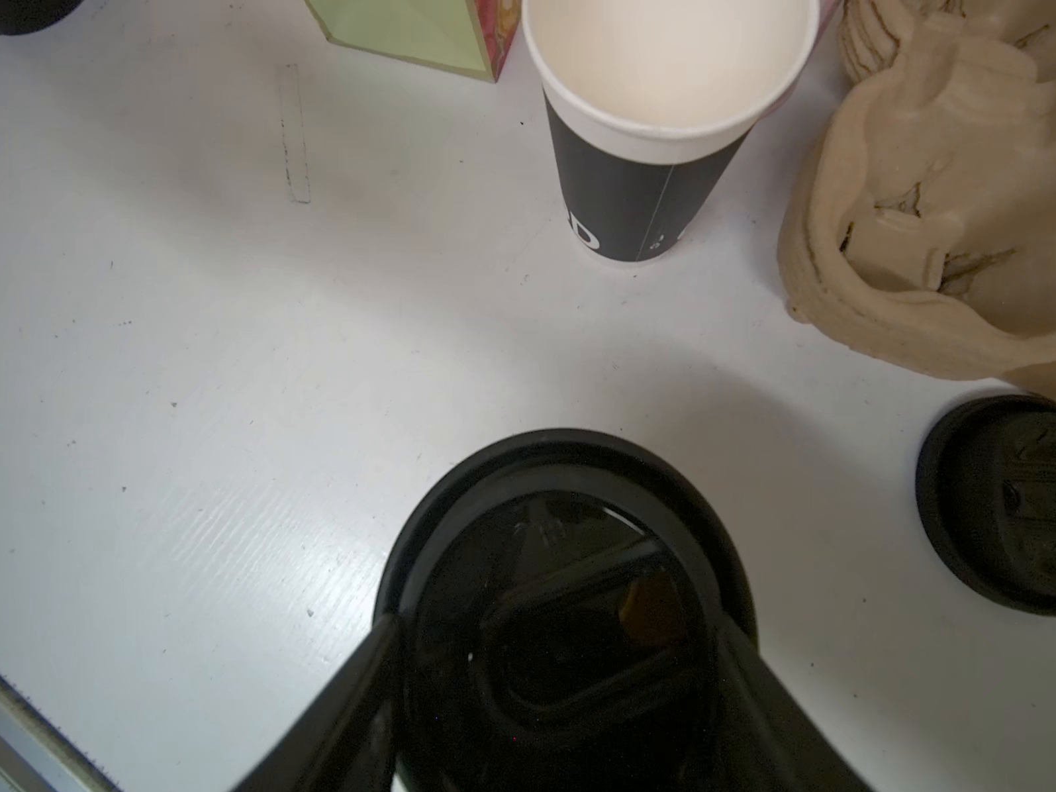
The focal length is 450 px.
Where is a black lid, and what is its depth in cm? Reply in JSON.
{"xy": [1035, 500], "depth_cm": 18.8}
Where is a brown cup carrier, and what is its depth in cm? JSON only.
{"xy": [951, 233], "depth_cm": 20.2}
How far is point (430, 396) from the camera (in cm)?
22.6
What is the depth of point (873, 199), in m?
0.207
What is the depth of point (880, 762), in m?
0.187
